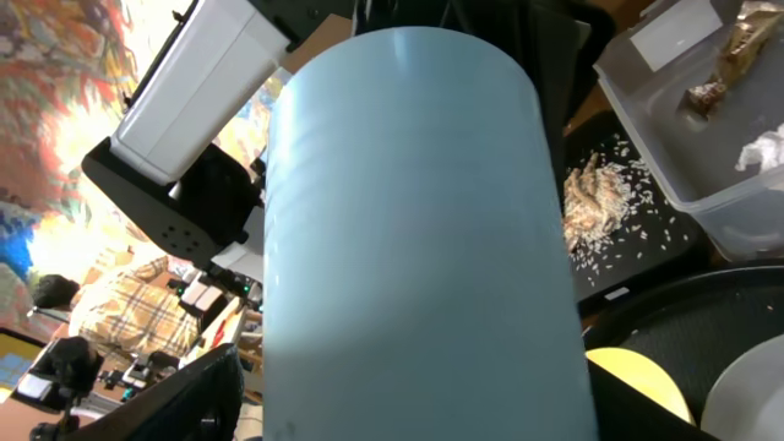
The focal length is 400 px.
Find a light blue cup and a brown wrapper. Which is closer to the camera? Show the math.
Light blue cup: at (423, 344), depth ≈ 6.0 cm
Brown wrapper: at (733, 69), depth ≈ 44.8 cm
Depths: 6.0 < 44.8
Answer: light blue cup
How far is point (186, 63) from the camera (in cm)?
25.0
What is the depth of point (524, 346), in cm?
6.4
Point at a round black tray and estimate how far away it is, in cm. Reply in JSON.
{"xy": [701, 319], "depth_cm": 35.4}
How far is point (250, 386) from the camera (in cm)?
149.7
